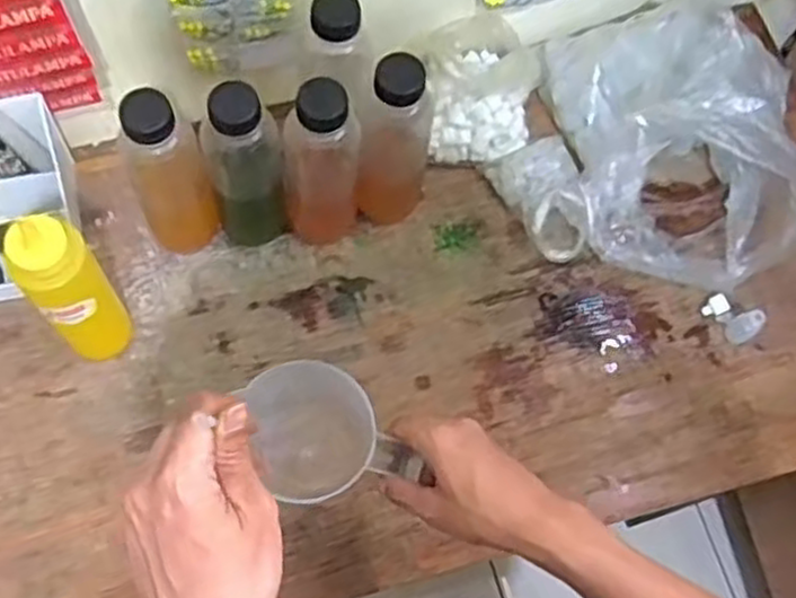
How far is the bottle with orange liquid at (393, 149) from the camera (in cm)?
71.8
